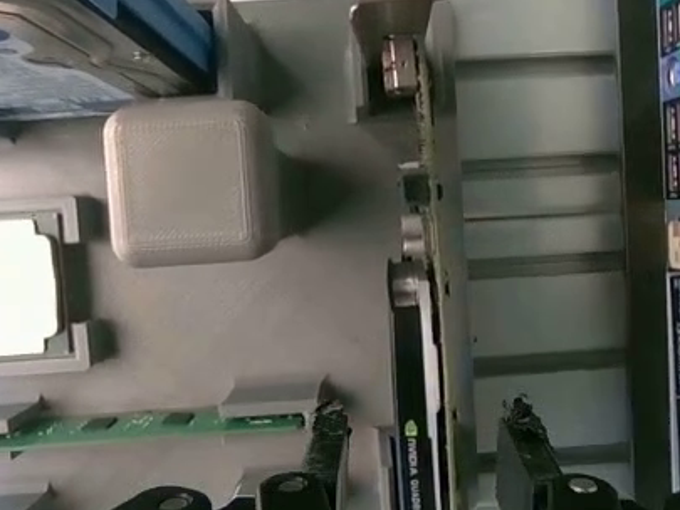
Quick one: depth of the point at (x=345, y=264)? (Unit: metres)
About 0.260 m.
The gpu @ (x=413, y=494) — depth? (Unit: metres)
The camera is 0.190 m from the gpu @ (x=413, y=494).
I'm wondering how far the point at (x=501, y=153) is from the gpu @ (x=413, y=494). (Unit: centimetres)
13.6 cm
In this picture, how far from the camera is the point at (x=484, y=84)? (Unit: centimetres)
That's 25.7 cm.
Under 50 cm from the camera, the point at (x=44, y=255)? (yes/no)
Yes
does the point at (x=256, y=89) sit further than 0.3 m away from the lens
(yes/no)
No
